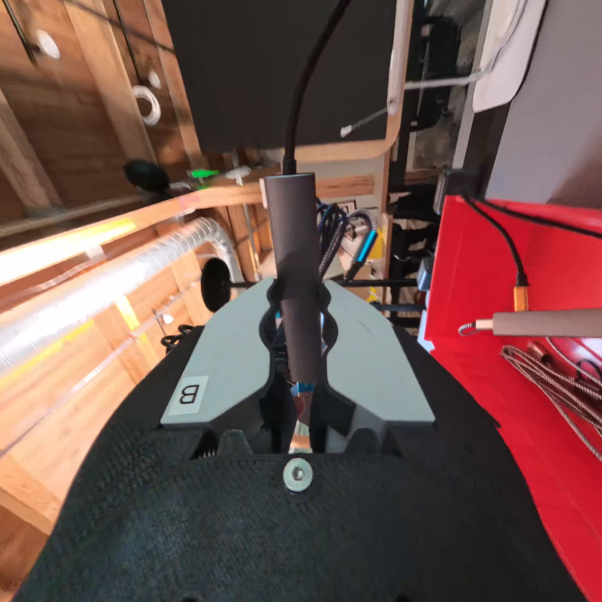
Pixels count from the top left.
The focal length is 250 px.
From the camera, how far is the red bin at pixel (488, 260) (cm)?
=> approx. 32.6 cm
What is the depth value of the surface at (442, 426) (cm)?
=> approx. 6.1 cm
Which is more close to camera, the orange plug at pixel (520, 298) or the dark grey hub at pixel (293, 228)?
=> the dark grey hub
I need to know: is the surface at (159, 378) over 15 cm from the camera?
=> no
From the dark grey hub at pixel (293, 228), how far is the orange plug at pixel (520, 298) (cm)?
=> approx. 22.2 cm
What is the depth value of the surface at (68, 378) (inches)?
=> approx. 90.0 in
